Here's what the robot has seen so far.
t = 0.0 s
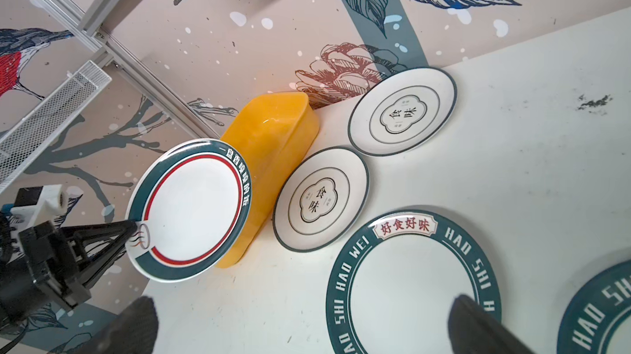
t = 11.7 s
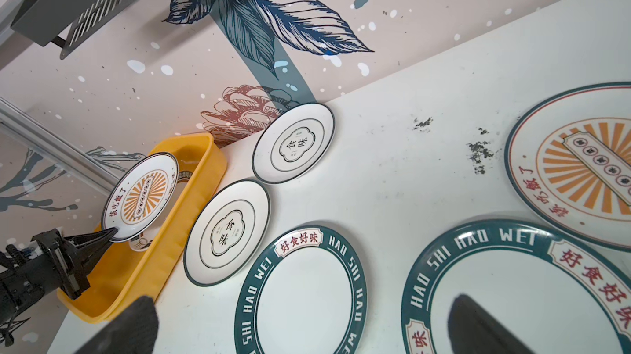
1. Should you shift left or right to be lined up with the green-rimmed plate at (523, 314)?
Horizontally, the green-rimmed plate at (523, 314) is offset from the gripper to the right.
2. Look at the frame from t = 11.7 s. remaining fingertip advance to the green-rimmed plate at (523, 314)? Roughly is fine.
The forward offset of the green-rimmed plate at (523, 314) from the gripper's fingertips along the gripper's axis is 10 centimetres.
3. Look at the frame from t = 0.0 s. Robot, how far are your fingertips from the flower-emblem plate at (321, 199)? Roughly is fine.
From the end effector fingertips to the flower-emblem plate at (321, 199) it is 39 centimetres.
